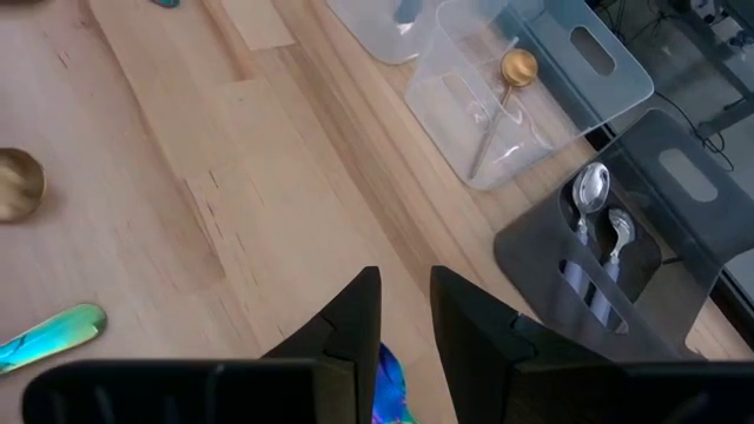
<question>Would sliding the gold spoon at (518, 67) a little rightward in the image bring it nearer to the blue-purple utensil at (391, 368)?</question>
<answer>no</answer>
<question>If the image were mirrored left-to-right, which side would the blue-purple utensil at (391, 368) be on relative to the gold spoon at (518, 67), right or left?</question>
<answer>right</answer>
<question>Would the gold spoon at (518, 67) need a longer hook than the blue-purple utensil at (391, 368) to pull it in to the camera?</question>
<answer>yes</answer>
<question>With fake shallow focus locked on the nearest part of the scene, which of the gold spoon at (518, 67) or the blue-purple utensil at (391, 368) would look crisper?</question>
<answer>the blue-purple utensil</answer>
